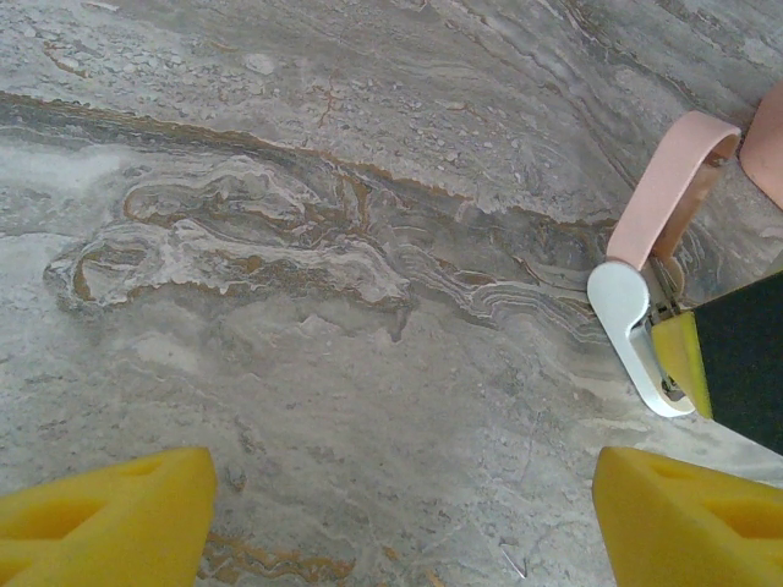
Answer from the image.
Would a 70 mm advance of the TCP along its approach vector fall short of the stapler located at (634, 287)? Yes or no?
Answer: yes
Measure the sideways offset of the stapler located at (634, 287) from the jaws. Report lengths in millimetres. Roughly is fine. Number only. Positive means right.
Answer: 86
